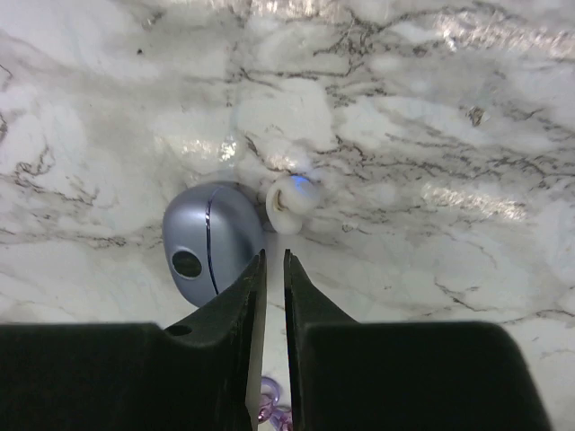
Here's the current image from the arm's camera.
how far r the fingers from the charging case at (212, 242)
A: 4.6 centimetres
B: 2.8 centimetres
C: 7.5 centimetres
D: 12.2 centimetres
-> B: 2.8 centimetres
